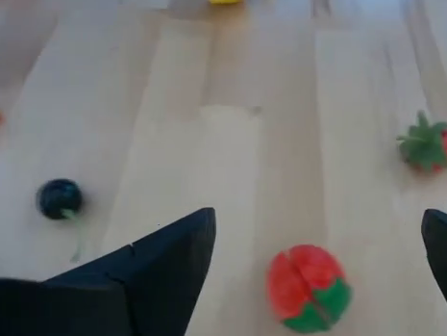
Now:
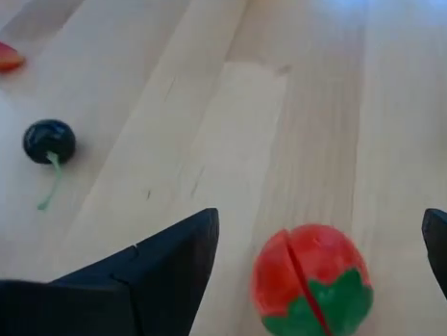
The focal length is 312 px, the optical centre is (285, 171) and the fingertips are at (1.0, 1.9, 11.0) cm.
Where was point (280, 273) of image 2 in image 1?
[289, 286]
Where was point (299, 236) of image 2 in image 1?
[297, 256]
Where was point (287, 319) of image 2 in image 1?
[301, 315]
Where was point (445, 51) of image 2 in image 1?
[377, 89]
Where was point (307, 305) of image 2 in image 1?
[312, 304]
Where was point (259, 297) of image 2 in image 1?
[274, 303]
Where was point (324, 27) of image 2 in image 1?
[282, 69]
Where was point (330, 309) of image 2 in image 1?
[328, 305]
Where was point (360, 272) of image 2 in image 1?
[343, 276]
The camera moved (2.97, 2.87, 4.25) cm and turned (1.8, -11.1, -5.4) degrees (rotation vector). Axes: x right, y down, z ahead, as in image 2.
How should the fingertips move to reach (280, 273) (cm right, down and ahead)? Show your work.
Match in image 1: (289, 286)
Lens distortion: small
Without the rotation = (289, 286) rotated by (-1.8, 11.1, 5.4) degrees = (339, 302)
Disparity in x = 339 - 280 = 59 px
Pixels from centre = 339 - 285 = 54 px
Depth = (focal length * move right - pixels from centre * move ahead) / disparity = (312 * 2.97 - 54 * 4.25) / 59 = (926.64 - 229.5) / 59 = 697.14 / 59 = 11.8 cm
Right of the camera = (x - centre x) * depth / focal length = (280 - 285) * 11.8 / 312 = -0.2 cm
Down from the camera = (y - centre y) * depth / focal length = (273 - 171) * 11.8 / 312 = 3.9 cm
Offset = (right, down, depth) - fingertips = (-0.2, 3.9, 11.8) - (1.0, 1.9, 11.0) = (-1.2, 2.0, 0.8) cm
Is that point where the fingertips would close? no
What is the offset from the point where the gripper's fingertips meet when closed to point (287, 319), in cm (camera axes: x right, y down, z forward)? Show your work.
Match in image 1: (301, 315)
Lens distortion: small
Without the rotation = (301, 315) rotated by (-1.8, 11.1, 5.4) degrees = (349, 335)
Disparity in x = 349 - 287 = 62 px
Pixels from centre = 349 - 285 = 64 px
Depth = (focal length * move right - pixels from centre * move ahead) / disparity = (312 * 2.97 - 64 * 4.25) / 62 = (926.64 - 272) / 62 = 654.64 / 62 = 10.6 cm
Right of the camera = (x - centre x) * depth / focal length = (287 - 285) * 10.6 / 312 = 0.1 cm
Down from the camera = (y - centre y) * depth / focal length = (319 - 171) * 10.6 / 312 = 5.0 cm
Offset = (right, down, depth) - fingertips = (0.1, 5.0, 10.6) - (1.0, 1.9, 11.0) = (-0.9, 3.1, -0.4) cm
Is that point where the fingertips would close? no
